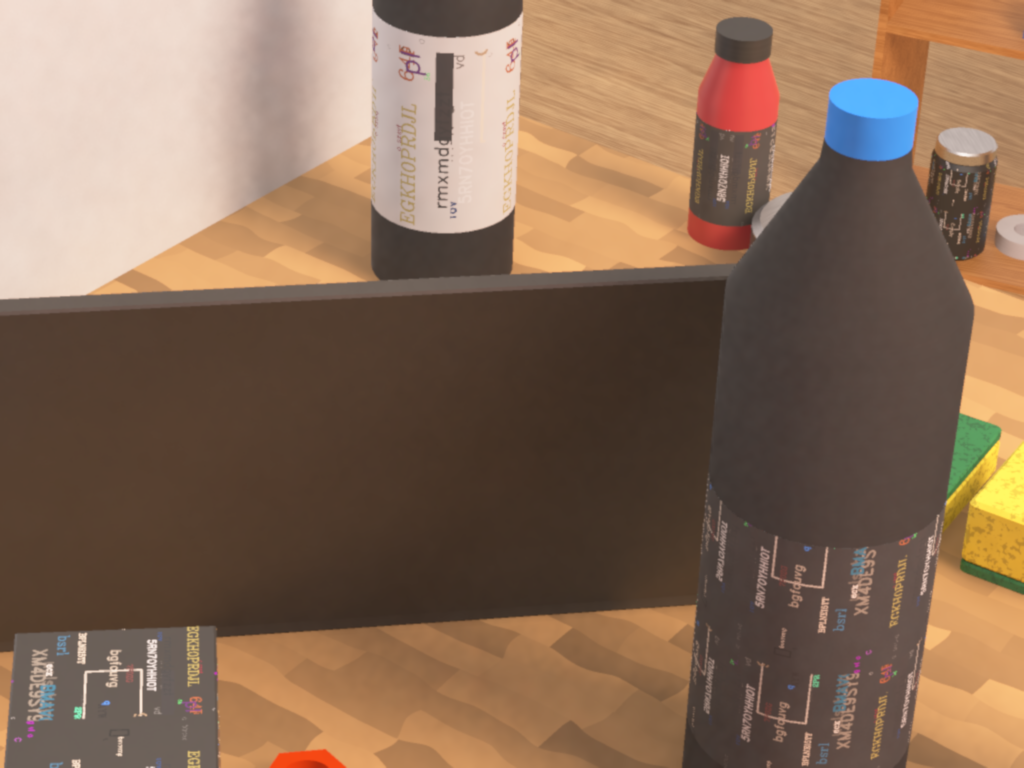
The distance between the camera and the bottle at (x=829, y=459) comes out to 91.1 centimeters.
Relative to the camera, the laptop at (x=356, y=451) sits at a depth of 103.6 centimeters.
A string stretched from the spot at (x=478, y=136) to the laptop at (x=356, y=451) would measure 32.5 centimeters.
Between the bottle at (x=829, y=459) and the spot at (x=50, y=181), the distance is 53.7 centimeters.
The image puts the spot at (x=240, y=439) at a depth of 102.0 centimeters.
In camera coordinates, the spot at (x=50, y=181) has a depth of 130.5 centimeters.
The spot at (x=237, y=754) appears at a camera distance of 106.0 centimeters.
The depth of the spot at (x=34, y=584) is 107.5 centimeters.
